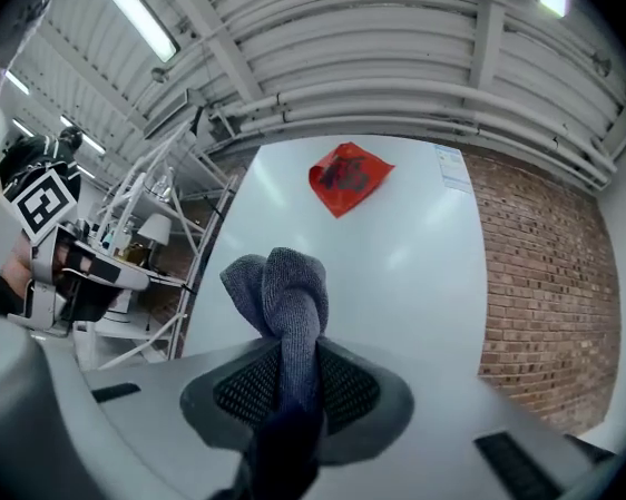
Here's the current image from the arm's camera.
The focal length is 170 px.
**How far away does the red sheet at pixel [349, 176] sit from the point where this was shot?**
30.2 cm

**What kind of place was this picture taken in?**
It is an indoor space with brick walls and a white ceiling with exposed beams and pipes.

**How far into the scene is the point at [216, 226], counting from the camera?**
122.0 cm

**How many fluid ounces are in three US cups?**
Three US cups equal 24 US fluid ounces.

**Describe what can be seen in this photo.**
A gripper holds a bunched grey-blue cloth in front of a large, smooth white panel with a red diamond-shaped decoration on it. A brick wall is on the right, and on the left are a white frame, a lamp and part of a person near a device with a black-and-white square marker. White beams, pipes and bright strip lights run overhead.

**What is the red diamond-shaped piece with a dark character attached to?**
The large white panel

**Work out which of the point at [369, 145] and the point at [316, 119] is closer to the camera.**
the point at [369, 145]

